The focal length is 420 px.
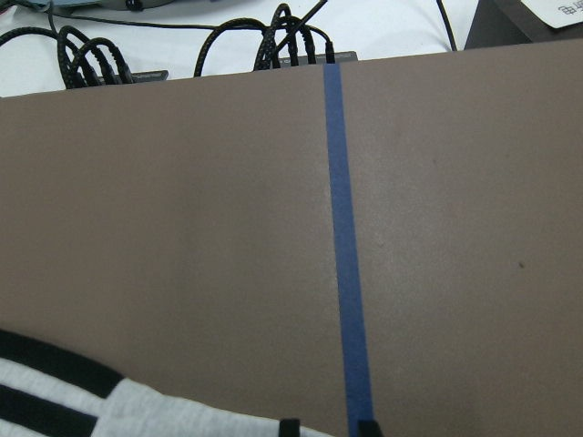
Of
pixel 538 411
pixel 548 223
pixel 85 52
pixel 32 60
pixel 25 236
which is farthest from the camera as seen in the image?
pixel 32 60

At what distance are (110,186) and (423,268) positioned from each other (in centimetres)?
16.8

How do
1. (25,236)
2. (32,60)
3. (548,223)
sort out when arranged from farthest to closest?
(32,60) > (25,236) > (548,223)

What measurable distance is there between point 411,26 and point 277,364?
0.363 m

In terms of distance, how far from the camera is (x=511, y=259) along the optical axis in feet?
0.619

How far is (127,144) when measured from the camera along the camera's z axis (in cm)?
24.3

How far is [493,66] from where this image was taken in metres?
0.245

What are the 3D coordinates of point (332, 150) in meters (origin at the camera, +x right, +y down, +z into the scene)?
(0.022, -0.036, 0.227)

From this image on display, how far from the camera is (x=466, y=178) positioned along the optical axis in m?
0.211

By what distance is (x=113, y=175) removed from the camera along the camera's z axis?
0.765 ft

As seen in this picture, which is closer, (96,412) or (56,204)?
(96,412)

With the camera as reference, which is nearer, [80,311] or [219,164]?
[80,311]

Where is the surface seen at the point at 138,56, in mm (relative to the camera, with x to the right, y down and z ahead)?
(-156, -163, 428)

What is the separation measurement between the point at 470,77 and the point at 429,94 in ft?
0.089

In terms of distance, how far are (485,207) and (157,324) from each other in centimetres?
16.3

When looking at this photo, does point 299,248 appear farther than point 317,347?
Yes

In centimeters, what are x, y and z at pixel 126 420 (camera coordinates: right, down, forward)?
(-6.7, 8.2, 16.9)

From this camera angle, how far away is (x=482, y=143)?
0.722ft

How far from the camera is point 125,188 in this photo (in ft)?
0.746

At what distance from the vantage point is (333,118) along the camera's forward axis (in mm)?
237

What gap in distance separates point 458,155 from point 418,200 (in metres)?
0.036

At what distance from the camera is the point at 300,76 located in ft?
0.839

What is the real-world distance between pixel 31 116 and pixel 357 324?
9.17 inches
